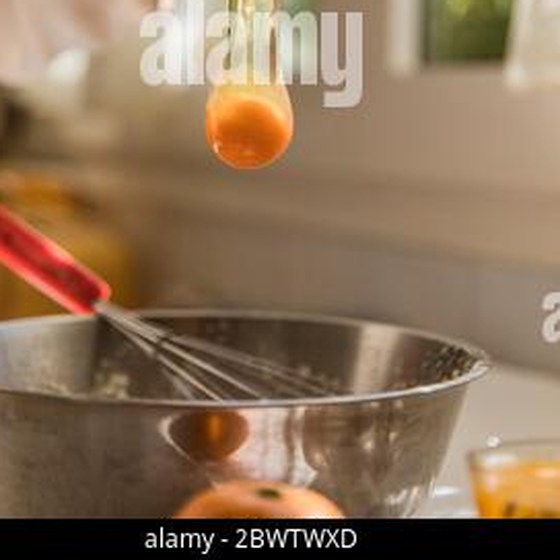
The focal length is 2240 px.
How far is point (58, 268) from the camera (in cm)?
110.7
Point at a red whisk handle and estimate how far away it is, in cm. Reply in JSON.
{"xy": [31, 256], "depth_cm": 109.4}
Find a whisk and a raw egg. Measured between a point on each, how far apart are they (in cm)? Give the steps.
Whisk: pixel (151, 338), depth ≈ 104.1 cm
Raw egg: pixel (250, 124), depth ≈ 97.9 cm
Difference in the image plane ≈ 11.1 cm
Depth difference = 104.1 - 97.9 = 6.2 cm
Total distance = √(difference in the image plane² + depth difference²) = √(11.1² + 6.2²) = 12.7 cm
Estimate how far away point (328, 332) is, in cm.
105.1
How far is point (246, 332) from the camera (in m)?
1.07
